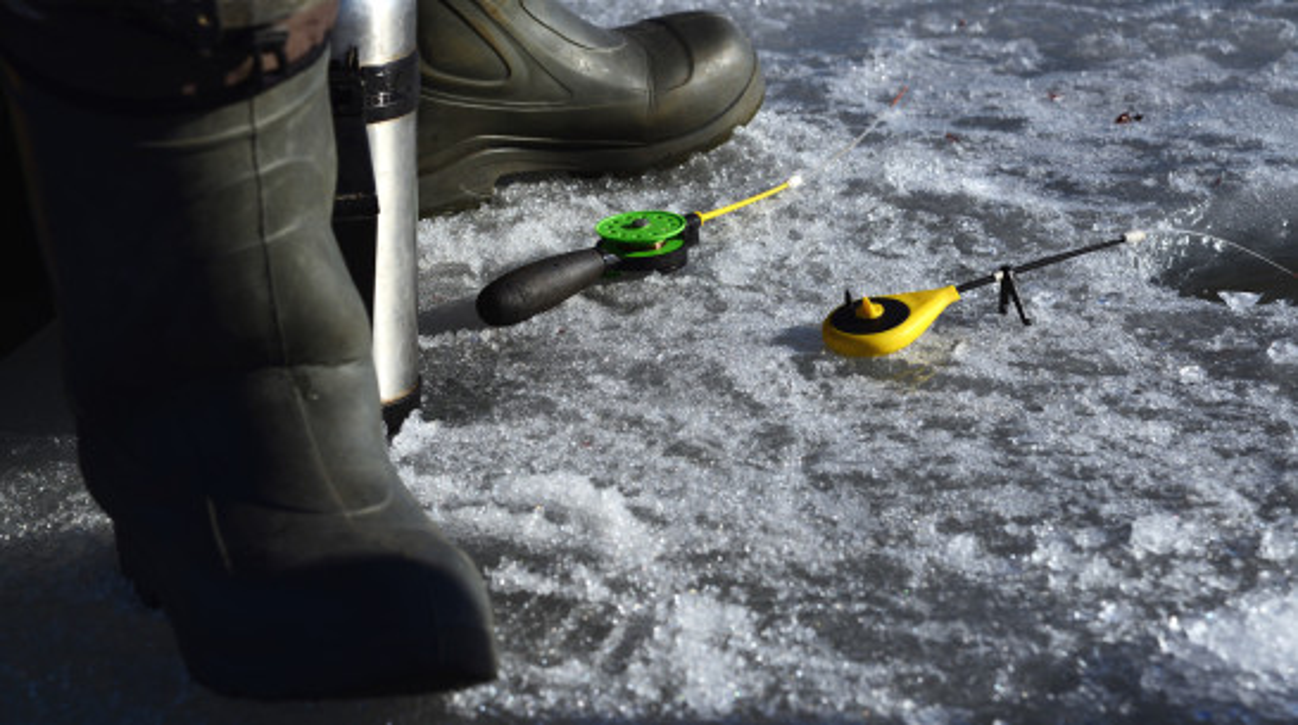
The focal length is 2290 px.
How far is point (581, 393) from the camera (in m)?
1.56
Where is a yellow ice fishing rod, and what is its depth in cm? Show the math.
Location: (619, 250)
Opposite edges: (481, 312), (904, 93)
Size in pixels = sqrt((904 - 481)**2 + (312 - 93)**2) = 476 px
True size ~ 35.6 cm
Depth = focal length * true size / size in pixels = 2290 * 35.6 / 476 = 171.3 cm
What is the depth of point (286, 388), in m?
1.29
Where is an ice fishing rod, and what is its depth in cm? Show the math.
Location: (925, 307)
Opposite edges: (821, 331), (1273, 260)
Size in pixels = sqrt((1273 - 821)**2 + (331 - 260)**2) = 458 px
True size ~ 32.0 cm
Depth = focal length * true size / size in pixels = 2290 * 32.0 / 458 = 160.0 cm
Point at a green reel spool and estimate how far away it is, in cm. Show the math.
Location: (647, 238)
Opposite edges: (595, 231), (692, 241)
Size in pixels = sqrt((692 - 595)**2 + (241 - 231)**2) = 98 px
True size ~ 7.4 cm
Depth = focal length * true size / size in pixels = 2290 * 7.4 / 98 = 172.9 cm
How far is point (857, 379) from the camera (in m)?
1.58
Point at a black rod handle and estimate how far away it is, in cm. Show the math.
Location: (540, 286)
Opposite edges: (479, 312), (616, 257)
Size in pixels = sqrt((616 - 479)**2 + (312 - 257)**2) = 148 px
True size ~ 10.7 cm
Depth = focal length * true size / size in pixels = 2290 * 10.7 / 148 = 165.6 cm
